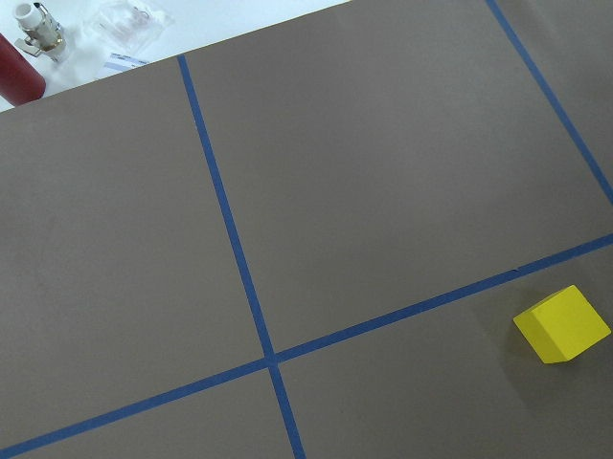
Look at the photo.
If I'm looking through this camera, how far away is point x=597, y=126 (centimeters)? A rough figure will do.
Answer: 51 cm.
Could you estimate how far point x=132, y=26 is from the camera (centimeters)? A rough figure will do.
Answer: 68 cm.
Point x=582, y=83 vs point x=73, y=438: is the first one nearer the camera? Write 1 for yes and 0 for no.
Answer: 0
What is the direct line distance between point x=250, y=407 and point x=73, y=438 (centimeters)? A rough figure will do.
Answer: 18 cm.
